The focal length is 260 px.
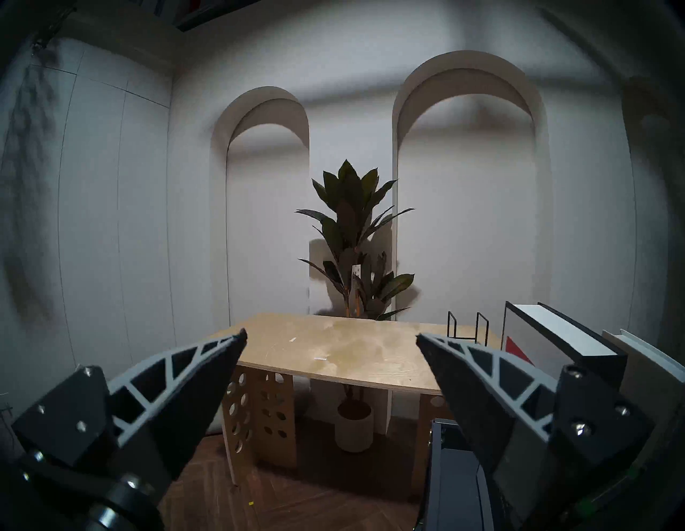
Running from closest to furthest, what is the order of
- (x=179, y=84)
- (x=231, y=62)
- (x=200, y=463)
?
(x=200, y=463), (x=231, y=62), (x=179, y=84)

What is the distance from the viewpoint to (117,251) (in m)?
1.48

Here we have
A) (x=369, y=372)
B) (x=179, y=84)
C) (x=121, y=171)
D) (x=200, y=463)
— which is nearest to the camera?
(x=369, y=372)

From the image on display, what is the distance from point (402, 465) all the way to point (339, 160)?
5.712 ft

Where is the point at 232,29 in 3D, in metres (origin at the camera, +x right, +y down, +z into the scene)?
(-0.820, -1.794, 1.618)

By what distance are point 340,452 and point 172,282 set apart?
171.8cm

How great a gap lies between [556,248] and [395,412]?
4.580ft

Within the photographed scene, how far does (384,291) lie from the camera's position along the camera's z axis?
1415mm

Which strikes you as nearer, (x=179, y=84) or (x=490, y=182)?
(x=490, y=182)

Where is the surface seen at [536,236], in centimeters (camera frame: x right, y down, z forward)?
(110.6, -17.2, 135.8)

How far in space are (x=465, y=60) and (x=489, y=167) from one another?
642 millimetres

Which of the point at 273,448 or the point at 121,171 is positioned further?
the point at 121,171

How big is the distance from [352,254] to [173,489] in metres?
1.47

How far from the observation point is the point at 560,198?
3.780 feet

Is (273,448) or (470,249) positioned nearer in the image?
(273,448)

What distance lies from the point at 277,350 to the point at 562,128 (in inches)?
68.46

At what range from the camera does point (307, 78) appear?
1489 millimetres

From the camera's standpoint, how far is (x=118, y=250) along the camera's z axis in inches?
58.80

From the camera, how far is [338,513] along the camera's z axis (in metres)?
1.00

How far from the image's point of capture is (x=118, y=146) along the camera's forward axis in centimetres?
141.8

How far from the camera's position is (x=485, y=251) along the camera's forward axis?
1.46 metres

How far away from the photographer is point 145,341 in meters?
1.70

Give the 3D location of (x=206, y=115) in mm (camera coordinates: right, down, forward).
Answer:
(-984, -1102, 1723)
